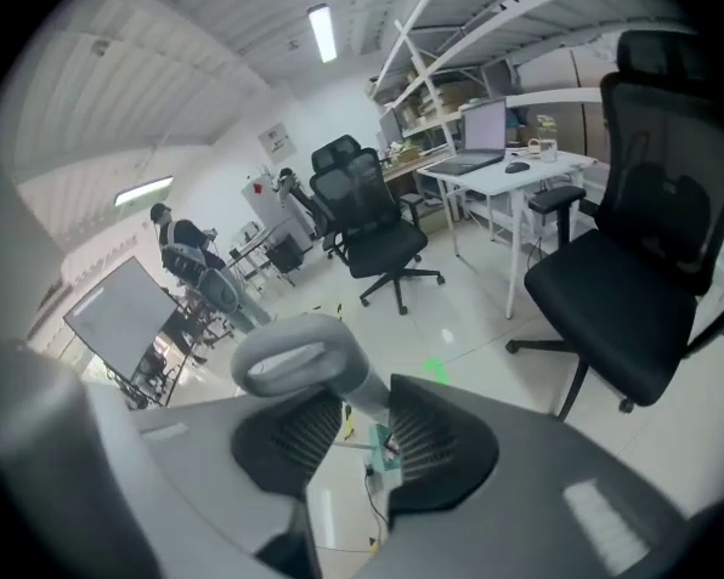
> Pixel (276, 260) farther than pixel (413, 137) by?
Roughly 76 cm.
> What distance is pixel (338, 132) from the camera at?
Roughly 252 cm.
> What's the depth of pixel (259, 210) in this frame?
Roughly 277 cm.
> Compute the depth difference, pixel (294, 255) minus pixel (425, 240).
Roughly 188 cm.
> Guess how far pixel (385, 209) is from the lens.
Roughly 130 cm.
